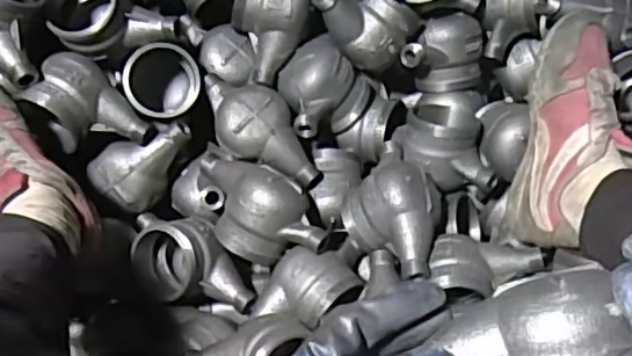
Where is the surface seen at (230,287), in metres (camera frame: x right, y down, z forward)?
(-0.088, 0.112, 0.702)

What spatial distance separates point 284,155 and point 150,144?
141 millimetres

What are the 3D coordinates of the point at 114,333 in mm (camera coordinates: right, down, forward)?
(-204, 157, 696)

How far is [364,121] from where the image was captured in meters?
0.765

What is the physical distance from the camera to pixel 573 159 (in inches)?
25.37

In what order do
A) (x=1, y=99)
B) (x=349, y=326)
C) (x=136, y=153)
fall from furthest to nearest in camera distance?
(x=136, y=153), (x=1, y=99), (x=349, y=326)

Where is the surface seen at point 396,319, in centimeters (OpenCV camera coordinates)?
(3.9, 7.0, 33.8)

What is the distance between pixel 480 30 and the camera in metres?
0.779

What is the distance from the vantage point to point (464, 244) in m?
0.670

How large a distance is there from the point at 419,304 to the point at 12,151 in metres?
0.429

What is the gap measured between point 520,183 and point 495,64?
0.586 feet

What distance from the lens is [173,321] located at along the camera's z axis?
69.1 cm

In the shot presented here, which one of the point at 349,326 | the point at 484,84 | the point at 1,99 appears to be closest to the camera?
the point at 349,326

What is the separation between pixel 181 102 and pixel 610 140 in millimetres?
451

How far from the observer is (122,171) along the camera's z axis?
720mm

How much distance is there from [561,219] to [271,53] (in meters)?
0.343

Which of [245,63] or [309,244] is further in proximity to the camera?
[245,63]

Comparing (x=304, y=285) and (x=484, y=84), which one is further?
(x=484, y=84)

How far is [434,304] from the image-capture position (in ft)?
1.135

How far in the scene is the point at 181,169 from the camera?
0.767 m

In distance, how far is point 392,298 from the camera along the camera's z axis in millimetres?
343

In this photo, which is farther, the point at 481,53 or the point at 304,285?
the point at 481,53

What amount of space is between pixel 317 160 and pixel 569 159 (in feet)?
0.872
